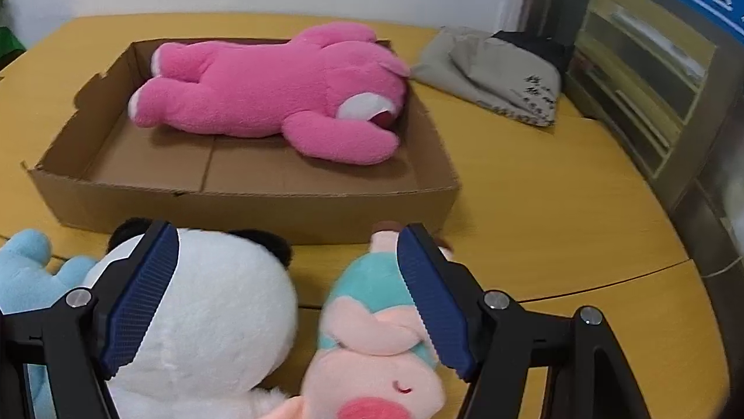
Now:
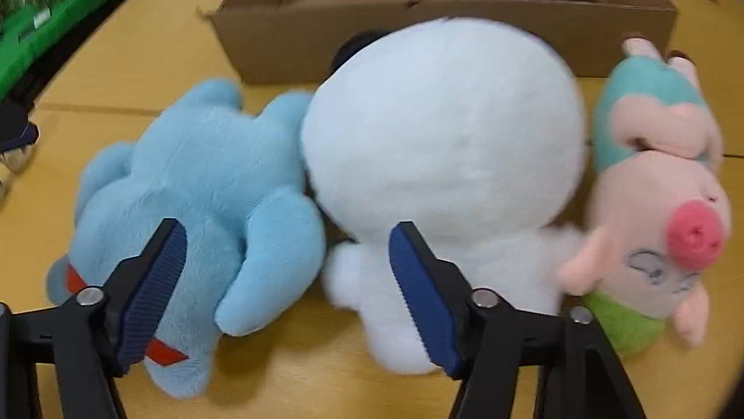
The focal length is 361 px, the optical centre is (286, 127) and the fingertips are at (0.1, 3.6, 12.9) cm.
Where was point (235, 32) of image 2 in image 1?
[49, 188]
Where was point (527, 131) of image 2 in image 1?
[207, 343]
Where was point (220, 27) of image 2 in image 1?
[37, 181]
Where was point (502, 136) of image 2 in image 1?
[184, 346]
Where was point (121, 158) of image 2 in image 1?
out of view
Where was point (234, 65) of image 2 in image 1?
[51, 209]
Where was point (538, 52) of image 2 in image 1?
[249, 271]
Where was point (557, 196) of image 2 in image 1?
[238, 380]
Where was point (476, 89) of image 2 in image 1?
[171, 313]
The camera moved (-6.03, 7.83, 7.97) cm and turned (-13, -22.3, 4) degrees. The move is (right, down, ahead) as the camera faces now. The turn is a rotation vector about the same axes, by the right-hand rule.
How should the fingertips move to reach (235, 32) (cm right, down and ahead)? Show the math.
In image 1: (49, 188)
Lens distortion: too large to triangulate
Estimated depth ≈ 31.9 cm
Right of the camera ≈ -4.6 cm
Down from the camera ≈ -8.6 cm
Offset = (right, down, depth) - fingertips = (-4.6, -8.6, 31.9) - (0.1, 3.6, 12.9) = (-4.7, -12.2, 19.0) cm
Between the fingers? no
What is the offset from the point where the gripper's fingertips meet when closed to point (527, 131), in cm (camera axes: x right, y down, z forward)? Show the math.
In image 1: (207, 343)
Lens distortion: too large to triangulate
Estimated depth ≈ 12.1 cm
Right of the camera ≈ 9.6 cm
Down from the camera ≈ 0.2 cm
Offset = (right, down, depth) - fingertips = (9.6, 0.2, 12.1) - (0.1, 3.6, 12.9) = (9.5, -3.4, -0.8) cm
Between the fingers? no
